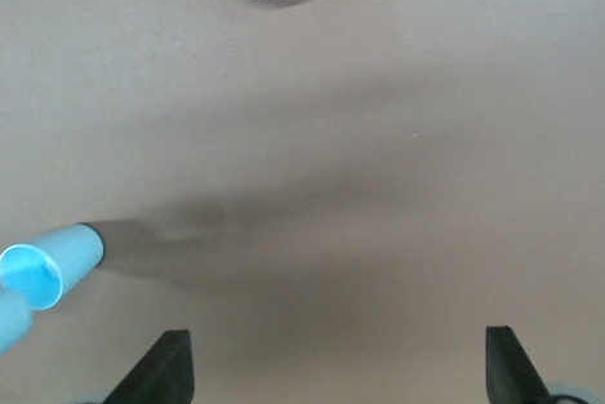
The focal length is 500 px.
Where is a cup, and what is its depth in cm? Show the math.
Pixel: (43, 266)
Edge pixels: (32, 240), (74, 284)
Size in pixels = √((74 - 32)² + (284 - 240)²) = 61 px
Real size ≈ 6.4 cm
Distance = focal length · real size / size in pixels = 500 · 6.4 / 61 = 52.5 cm
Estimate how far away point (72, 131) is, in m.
0.566
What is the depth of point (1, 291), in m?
0.480
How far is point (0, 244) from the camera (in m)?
0.627
